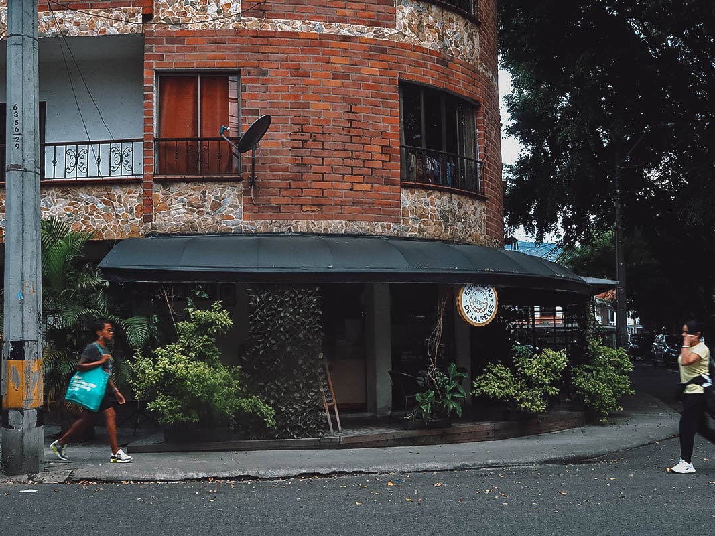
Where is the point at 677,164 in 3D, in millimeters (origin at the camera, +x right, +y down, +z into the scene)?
(9910, -3211, 25016)

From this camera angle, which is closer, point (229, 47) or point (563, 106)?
point (229, 47)

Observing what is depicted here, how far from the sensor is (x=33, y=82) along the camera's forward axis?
30.1 ft

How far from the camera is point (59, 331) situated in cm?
1126

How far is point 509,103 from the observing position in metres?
29.8

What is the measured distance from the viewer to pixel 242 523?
251 inches

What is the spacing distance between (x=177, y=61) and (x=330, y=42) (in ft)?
7.90

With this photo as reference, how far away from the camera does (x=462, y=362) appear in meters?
15.0

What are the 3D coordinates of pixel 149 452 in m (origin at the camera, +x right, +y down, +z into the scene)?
(-2.69, 2.39, 10.36)

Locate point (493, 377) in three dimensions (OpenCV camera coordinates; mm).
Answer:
(2085, 1680, 12323)

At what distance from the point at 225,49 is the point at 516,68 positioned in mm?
14248

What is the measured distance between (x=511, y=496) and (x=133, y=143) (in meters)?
8.83

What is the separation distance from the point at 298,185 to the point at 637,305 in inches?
1206

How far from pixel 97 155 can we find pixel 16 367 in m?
5.57

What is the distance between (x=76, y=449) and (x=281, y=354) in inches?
119

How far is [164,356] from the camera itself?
34.2 ft

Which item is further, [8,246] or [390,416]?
[390,416]

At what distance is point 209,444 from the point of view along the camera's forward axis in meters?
10.6

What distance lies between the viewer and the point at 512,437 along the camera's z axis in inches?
483

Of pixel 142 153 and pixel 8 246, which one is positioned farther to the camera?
pixel 142 153

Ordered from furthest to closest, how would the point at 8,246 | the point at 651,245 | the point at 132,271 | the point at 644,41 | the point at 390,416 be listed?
the point at 651,245 → the point at 644,41 → the point at 390,416 → the point at 132,271 → the point at 8,246

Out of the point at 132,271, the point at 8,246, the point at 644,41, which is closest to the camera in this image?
the point at 8,246

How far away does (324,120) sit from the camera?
1258 centimetres
